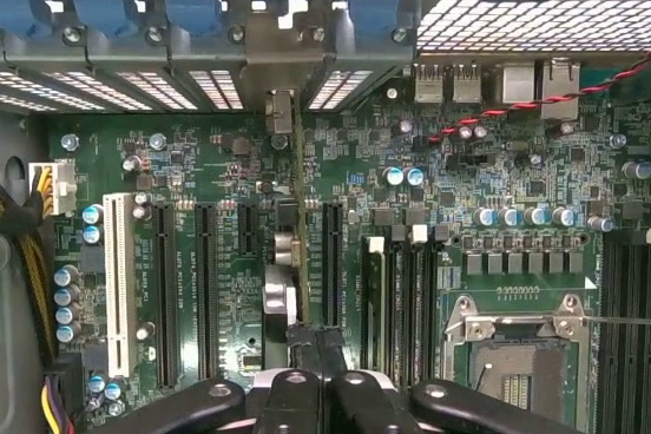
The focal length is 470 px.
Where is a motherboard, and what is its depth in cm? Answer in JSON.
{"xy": [451, 250], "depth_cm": 23.4}
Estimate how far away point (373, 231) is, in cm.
23.2
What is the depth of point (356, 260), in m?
0.23
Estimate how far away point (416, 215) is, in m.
0.23
